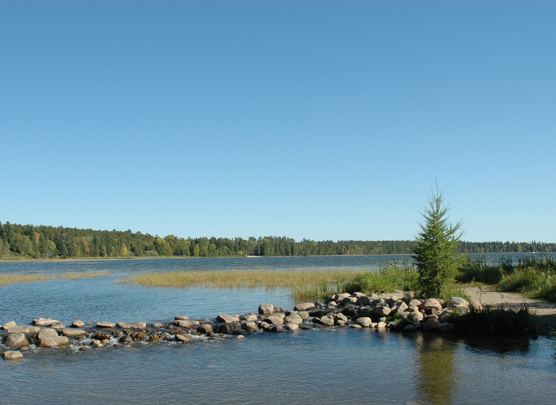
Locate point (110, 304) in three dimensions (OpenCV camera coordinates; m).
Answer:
(-10.64, 6.52, 27.58)

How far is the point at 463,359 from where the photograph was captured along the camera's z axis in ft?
44.0

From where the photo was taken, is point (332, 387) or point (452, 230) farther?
point (452, 230)

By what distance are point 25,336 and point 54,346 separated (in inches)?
57.5

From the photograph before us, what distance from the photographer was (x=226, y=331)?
59.1 feet

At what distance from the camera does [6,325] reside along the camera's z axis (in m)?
18.1

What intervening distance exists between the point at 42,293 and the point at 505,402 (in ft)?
111

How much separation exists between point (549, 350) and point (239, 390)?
10.3 m

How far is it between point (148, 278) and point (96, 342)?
94.0 feet

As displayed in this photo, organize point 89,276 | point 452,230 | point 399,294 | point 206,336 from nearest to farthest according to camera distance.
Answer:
point 206,336 → point 452,230 → point 399,294 → point 89,276

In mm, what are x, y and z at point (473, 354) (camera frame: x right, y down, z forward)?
(6318, 4901, 14000)

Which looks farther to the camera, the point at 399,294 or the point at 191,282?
the point at 191,282

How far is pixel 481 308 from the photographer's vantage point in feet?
58.9

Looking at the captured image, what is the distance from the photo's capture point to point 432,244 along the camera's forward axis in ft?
71.3

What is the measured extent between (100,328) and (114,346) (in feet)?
11.4

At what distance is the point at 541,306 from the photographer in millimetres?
20516

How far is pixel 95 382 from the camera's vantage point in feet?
37.8

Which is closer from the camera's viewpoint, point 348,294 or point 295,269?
point 348,294

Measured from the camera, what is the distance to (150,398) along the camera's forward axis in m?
10.3

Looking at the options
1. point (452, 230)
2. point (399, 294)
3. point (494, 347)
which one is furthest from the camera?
point (399, 294)

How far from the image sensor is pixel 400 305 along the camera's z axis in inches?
791

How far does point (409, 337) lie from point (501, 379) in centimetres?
553

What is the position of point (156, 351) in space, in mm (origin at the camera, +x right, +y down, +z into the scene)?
(-4211, 5158, 14992)
